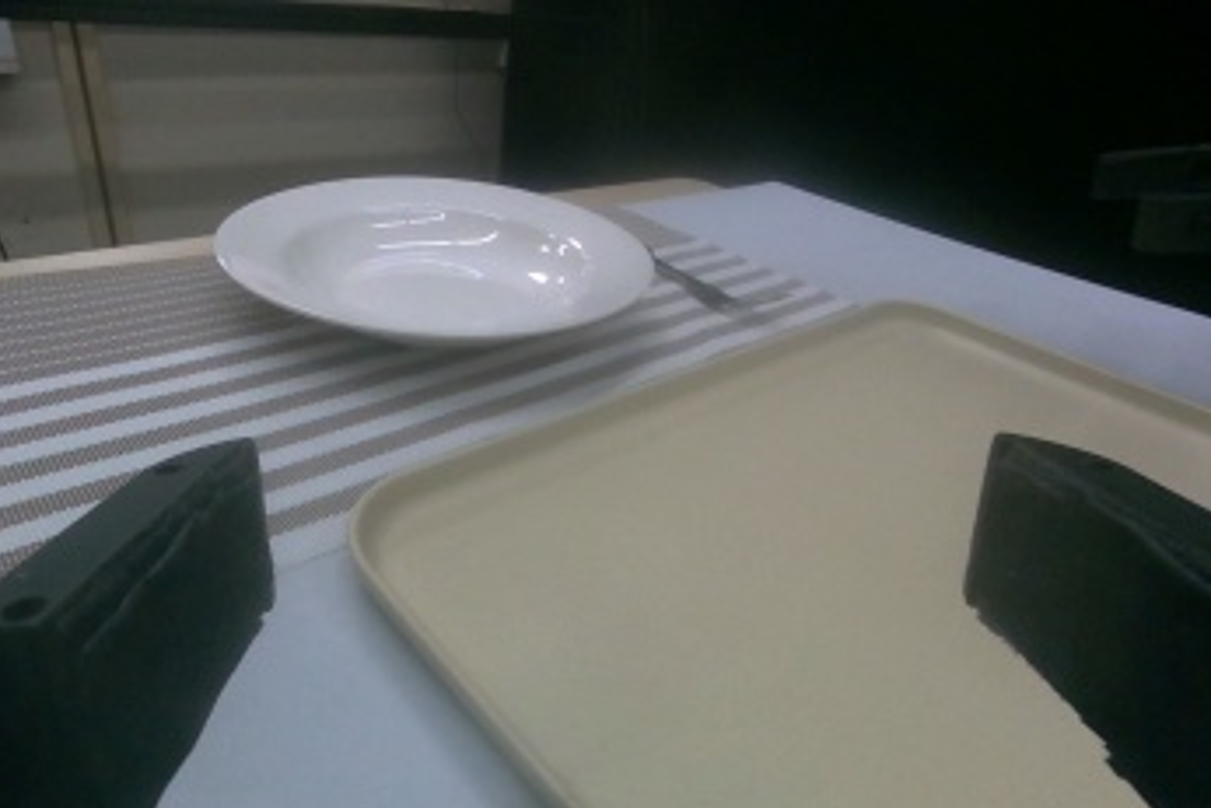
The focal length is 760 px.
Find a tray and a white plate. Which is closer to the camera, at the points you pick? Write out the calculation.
Tray: pixel (663, 571), depth ≈ 24.2 cm
White plate: pixel (421, 260), depth ≈ 43.2 cm
Comparison: 24.2 < 43.2
Closer: tray
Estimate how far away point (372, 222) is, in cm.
43.2
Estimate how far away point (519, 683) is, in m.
0.199
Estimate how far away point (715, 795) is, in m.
0.178
